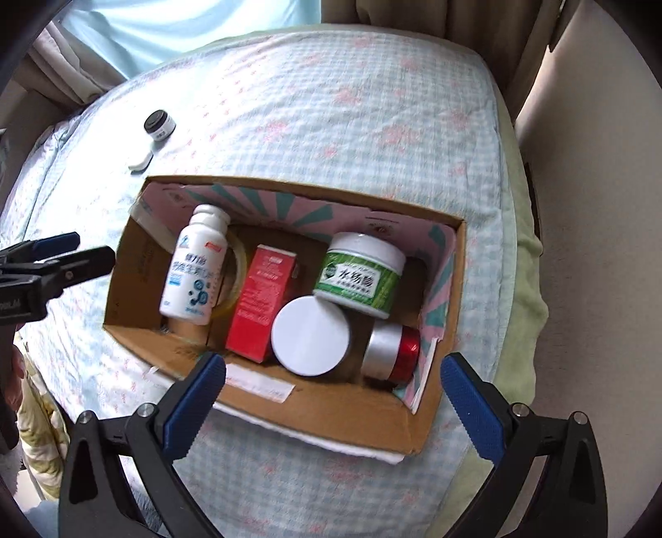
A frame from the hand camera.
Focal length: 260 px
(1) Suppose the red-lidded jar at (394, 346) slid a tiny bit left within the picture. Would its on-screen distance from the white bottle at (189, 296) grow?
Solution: No.
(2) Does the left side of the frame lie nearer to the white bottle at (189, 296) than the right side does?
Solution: Yes.
